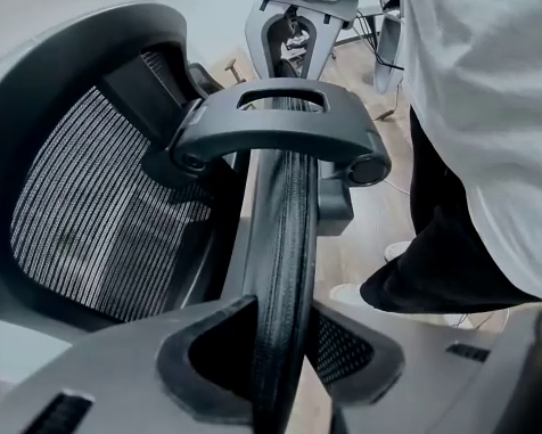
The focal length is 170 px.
pixel (399, 237) depth from viewpoint (millimetres): 772
nearer to lens (pixel (347, 299) / pixel (323, 270)): pixel (347, 299)
depth reading for pixel (374, 211) (millimetres): 892
pixel (347, 292) distance from viewpoint (millimetres): 737
farther from camera (pixel (376, 264) vs pixel (330, 250)): pixel (330, 250)
